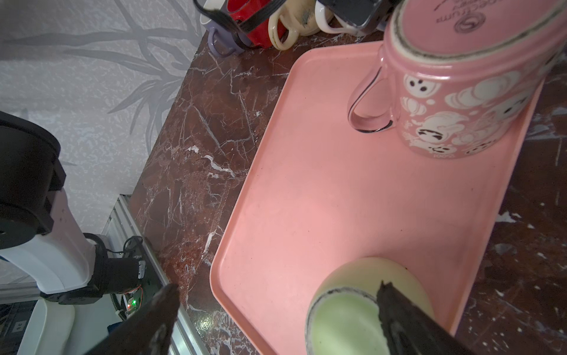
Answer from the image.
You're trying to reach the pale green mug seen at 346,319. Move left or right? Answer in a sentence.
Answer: Relative to the gripper, the pale green mug seen at 346,319 is on the right.
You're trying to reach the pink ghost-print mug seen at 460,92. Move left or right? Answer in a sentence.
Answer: Relative to the gripper, the pink ghost-print mug seen at 460,92 is on the right.
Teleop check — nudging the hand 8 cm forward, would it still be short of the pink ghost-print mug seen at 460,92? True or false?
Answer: False
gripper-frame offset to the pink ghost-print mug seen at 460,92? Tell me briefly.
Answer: Move 10.3 cm right, 7.8 cm up and 5.6 cm forward.
